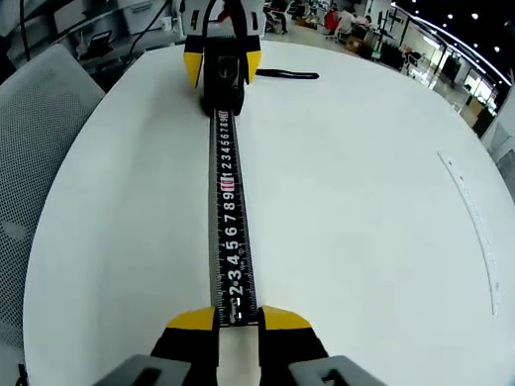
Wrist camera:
Prompt: How wide does the tape measure measure?
(a) 2.0 inches
(b) 1.0 inches
Response: (b) 1.0 inches

Prompt: I want to know how far the tape measure is from the camera.
(a) 0.6 inches
(b) 1.2 inches
(c) 4.5 inches
(d) 2.3 inches
Response: (c) 4.5 inches

